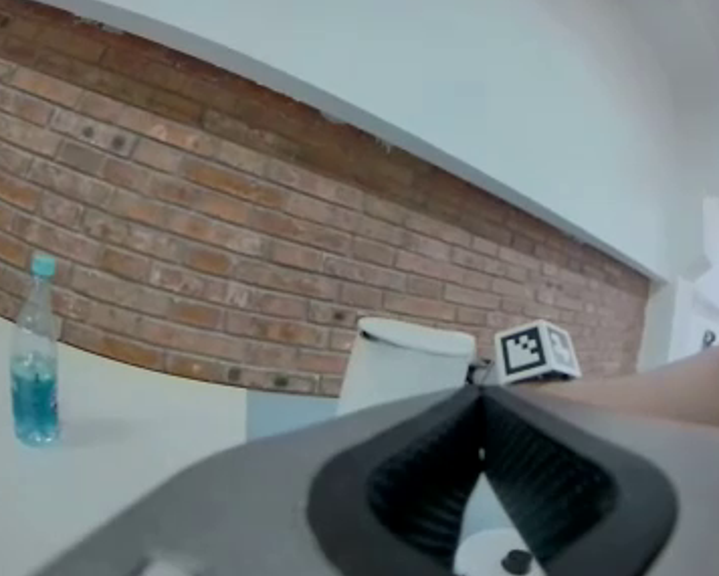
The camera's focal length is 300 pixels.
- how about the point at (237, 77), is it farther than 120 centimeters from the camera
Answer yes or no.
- no
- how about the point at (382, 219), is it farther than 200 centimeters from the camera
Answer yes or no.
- no
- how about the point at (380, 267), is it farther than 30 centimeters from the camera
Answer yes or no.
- yes
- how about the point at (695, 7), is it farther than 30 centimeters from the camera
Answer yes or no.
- yes
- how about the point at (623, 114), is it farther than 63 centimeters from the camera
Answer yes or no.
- yes
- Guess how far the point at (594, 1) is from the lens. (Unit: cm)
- 79.2 centimeters
